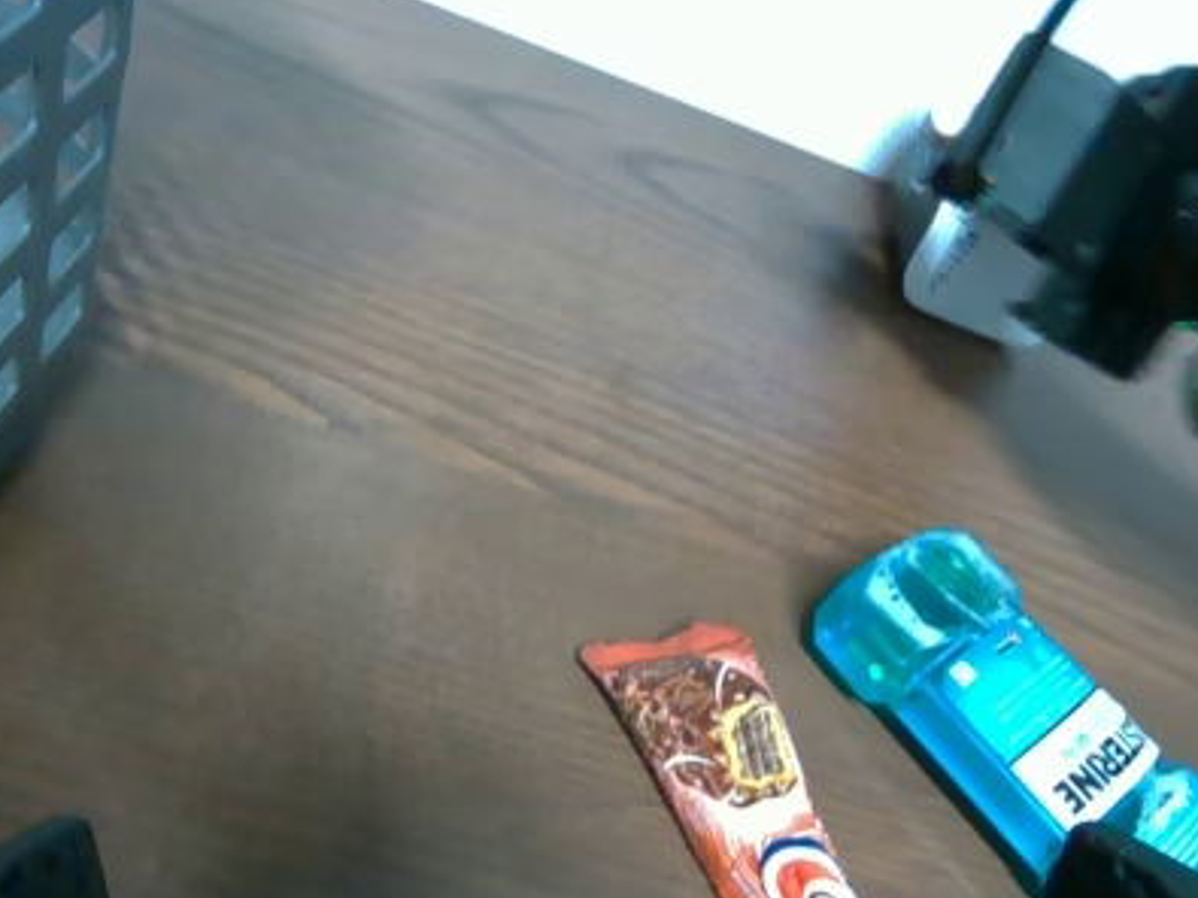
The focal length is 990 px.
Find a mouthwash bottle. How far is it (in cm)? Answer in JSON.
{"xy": [929, 638], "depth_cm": 29.1}
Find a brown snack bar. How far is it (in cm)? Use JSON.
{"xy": [686, 684], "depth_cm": 26.8}
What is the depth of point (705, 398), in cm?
38.7
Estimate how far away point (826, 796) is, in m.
0.284
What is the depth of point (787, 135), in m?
0.581
